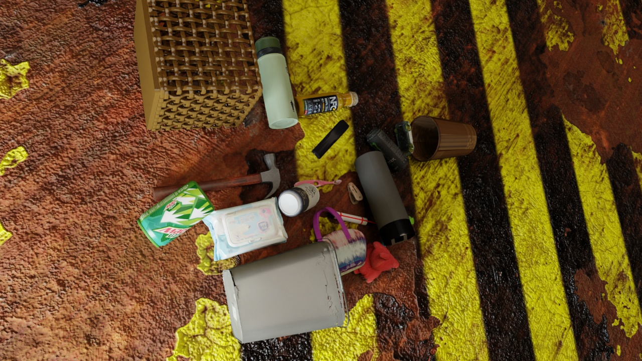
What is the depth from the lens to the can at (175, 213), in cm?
98.7
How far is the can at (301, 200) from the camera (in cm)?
111.5
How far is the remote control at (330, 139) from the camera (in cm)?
124.3
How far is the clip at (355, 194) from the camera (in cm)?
122.1
